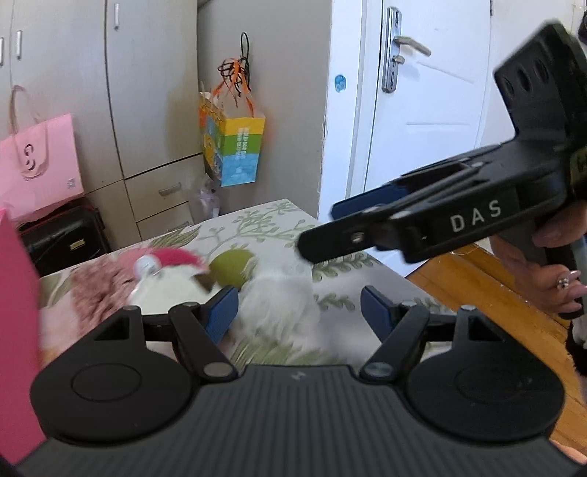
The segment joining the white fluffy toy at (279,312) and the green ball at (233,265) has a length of 6.8 cm.
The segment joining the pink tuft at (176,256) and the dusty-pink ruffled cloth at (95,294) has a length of 9.1 cm.
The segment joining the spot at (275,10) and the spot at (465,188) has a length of 65.7 cm.
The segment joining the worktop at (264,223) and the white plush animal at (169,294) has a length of 20.8 cm.
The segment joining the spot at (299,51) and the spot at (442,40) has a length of 48.3 cm.
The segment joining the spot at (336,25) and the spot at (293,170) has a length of 35.2 cm.
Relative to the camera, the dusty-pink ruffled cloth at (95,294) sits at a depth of 19.0 cm.
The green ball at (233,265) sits 23.6 cm from the camera.
